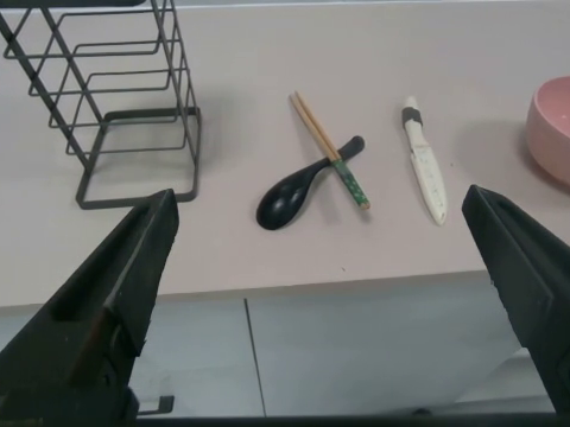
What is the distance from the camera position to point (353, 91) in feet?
1.721

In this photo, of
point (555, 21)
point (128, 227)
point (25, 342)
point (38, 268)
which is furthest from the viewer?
point (555, 21)

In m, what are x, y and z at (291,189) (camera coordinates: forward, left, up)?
(0.364, -0.005, 0.023)

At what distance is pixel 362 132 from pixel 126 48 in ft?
1.311

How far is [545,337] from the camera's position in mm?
86

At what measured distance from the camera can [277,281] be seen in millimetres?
333

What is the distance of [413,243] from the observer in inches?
14.06

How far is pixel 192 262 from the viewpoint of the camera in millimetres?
346

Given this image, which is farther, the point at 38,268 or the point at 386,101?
the point at 386,101

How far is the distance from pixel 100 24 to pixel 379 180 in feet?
1.822

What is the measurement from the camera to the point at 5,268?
349 millimetres

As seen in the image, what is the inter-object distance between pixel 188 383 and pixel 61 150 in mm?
372

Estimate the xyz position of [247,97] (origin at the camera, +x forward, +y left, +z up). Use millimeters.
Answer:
(515, 50, 152)

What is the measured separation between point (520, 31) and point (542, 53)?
80 mm

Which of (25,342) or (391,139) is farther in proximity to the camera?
(391,139)

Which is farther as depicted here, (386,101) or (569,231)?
(386,101)

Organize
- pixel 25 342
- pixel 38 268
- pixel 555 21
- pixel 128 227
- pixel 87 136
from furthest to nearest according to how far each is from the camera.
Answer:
pixel 555 21, pixel 87 136, pixel 38 268, pixel 128 227, pixel 25 342

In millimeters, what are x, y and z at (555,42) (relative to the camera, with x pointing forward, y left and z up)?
(638, -451, 287)

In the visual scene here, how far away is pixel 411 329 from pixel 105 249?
1.502 ft

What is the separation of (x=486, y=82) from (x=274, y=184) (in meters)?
0.379

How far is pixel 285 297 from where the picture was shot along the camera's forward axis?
0.336m

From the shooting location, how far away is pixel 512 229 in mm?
103

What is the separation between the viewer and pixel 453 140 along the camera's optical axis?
0.458 meters
